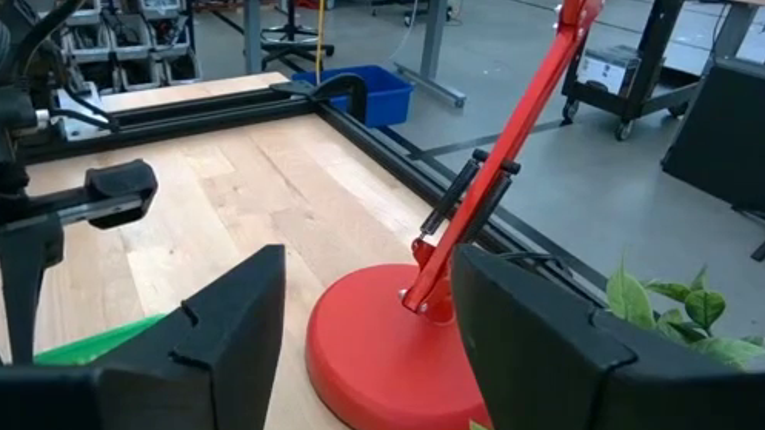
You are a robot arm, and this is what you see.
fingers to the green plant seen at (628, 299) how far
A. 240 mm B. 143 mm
B
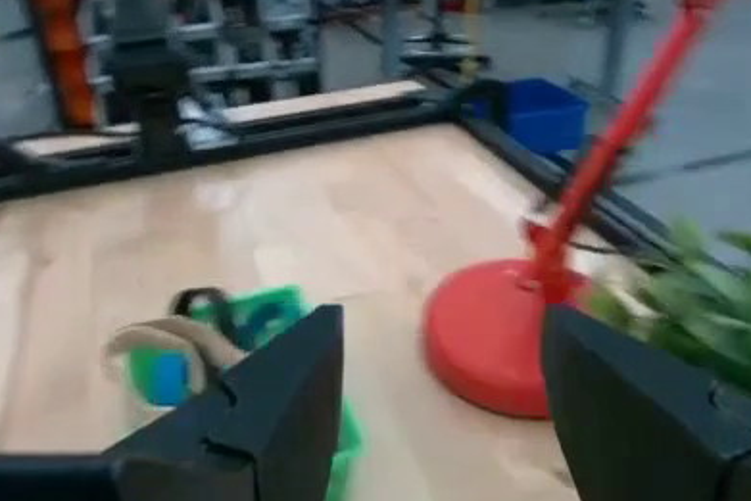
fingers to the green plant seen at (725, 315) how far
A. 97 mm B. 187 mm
B
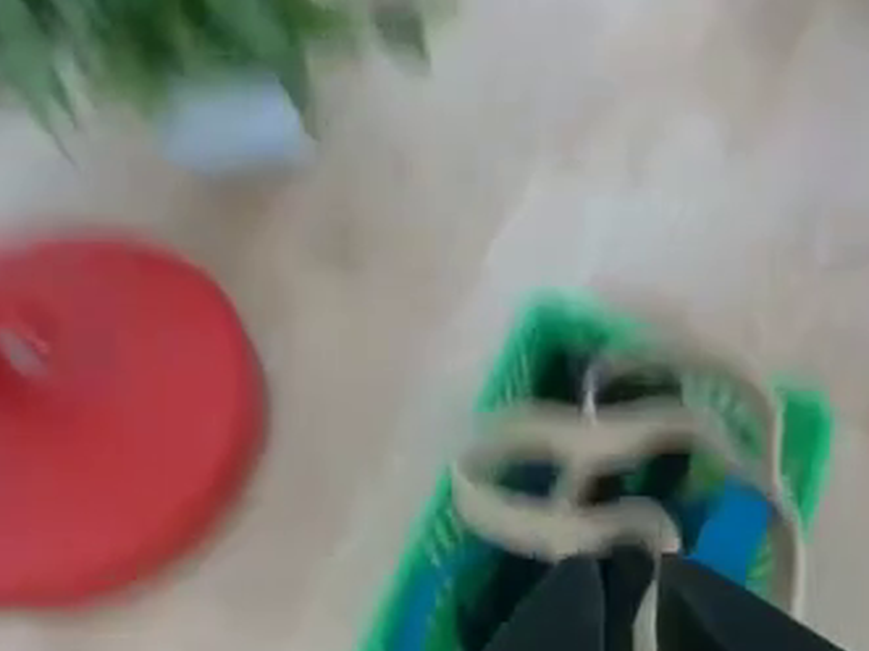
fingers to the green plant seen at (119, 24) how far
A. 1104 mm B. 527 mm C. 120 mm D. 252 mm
D
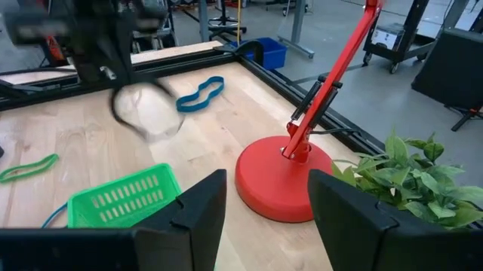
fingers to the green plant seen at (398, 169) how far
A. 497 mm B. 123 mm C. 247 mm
B
